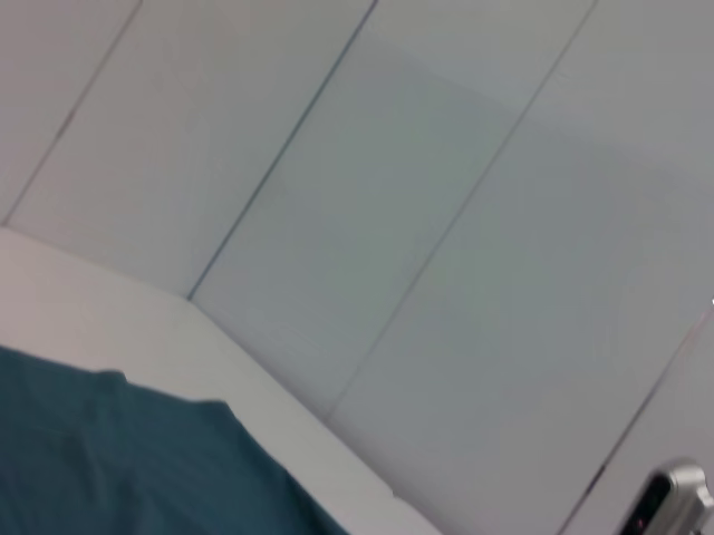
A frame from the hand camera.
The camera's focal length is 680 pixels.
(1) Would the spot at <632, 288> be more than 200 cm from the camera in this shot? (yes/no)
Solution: no
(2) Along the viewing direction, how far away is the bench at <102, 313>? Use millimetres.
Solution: 899 mm
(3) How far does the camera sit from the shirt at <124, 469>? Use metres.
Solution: 0.549 m
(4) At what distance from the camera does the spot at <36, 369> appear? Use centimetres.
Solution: 62.6 cm
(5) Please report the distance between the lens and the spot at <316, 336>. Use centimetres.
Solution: 113.6 cm
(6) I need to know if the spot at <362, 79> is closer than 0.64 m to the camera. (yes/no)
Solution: no
